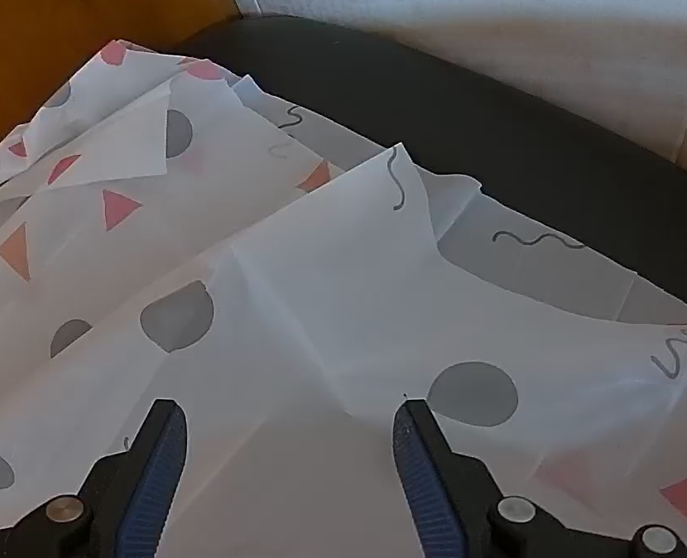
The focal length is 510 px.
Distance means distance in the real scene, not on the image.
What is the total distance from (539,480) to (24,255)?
0.978 ft

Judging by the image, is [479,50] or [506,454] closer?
[506,454]

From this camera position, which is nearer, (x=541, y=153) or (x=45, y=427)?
(x=45, y=427)

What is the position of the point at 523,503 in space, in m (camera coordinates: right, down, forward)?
(0.032, 0.039, 0.079)

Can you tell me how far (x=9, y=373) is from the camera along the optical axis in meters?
0.25

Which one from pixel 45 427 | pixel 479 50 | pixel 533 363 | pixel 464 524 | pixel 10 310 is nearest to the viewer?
pixel 464 524

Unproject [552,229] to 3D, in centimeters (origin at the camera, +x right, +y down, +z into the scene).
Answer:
(10.1, -2.3, 23.1)

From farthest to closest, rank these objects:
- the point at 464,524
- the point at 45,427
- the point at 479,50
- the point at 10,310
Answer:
the point at 479,50 → the point at 10,310 → the point at 45,427 → the point at 464,524

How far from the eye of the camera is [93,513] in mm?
72

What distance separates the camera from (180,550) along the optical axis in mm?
182

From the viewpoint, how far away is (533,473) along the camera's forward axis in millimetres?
173

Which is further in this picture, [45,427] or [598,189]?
[598,189]

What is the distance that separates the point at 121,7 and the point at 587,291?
0.41 m

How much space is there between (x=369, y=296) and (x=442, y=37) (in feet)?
0.75

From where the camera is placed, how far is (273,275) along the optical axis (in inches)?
7.22

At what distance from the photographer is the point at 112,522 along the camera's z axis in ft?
0.23

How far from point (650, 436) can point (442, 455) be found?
11.8 centimetres

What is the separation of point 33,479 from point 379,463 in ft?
0.53

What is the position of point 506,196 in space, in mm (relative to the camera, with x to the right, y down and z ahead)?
(83, -41, 247)

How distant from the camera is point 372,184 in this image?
206mm

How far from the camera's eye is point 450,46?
325 millimetres

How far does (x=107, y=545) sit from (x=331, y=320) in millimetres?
122

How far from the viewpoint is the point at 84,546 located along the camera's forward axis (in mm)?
67
